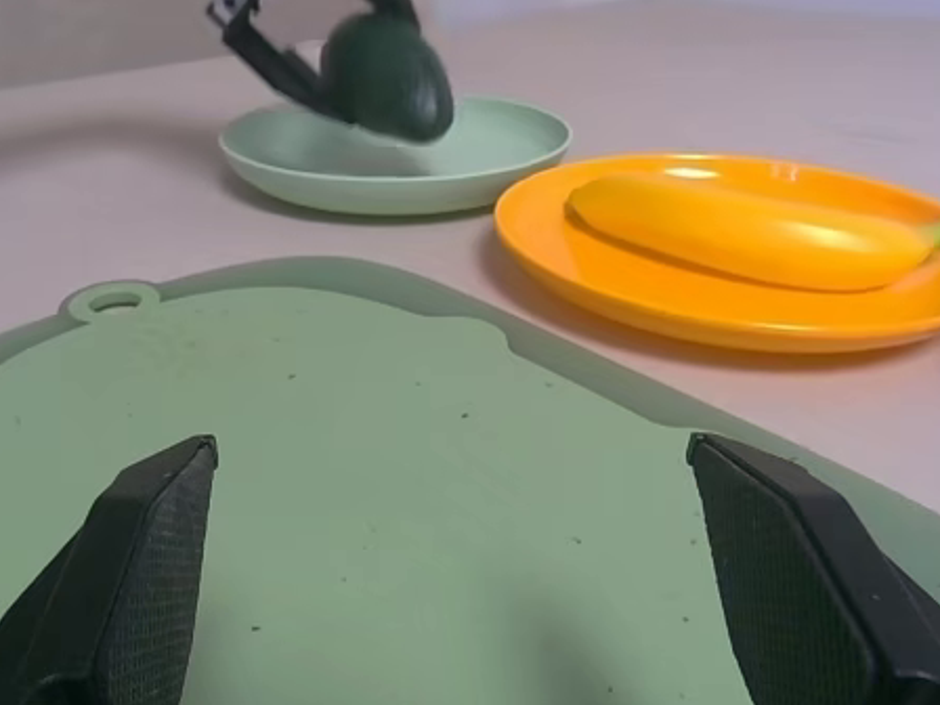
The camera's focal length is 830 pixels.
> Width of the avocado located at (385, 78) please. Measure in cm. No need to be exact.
6
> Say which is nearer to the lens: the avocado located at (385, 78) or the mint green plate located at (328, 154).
avocado
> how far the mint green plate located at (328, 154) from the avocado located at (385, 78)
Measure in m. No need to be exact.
0.08
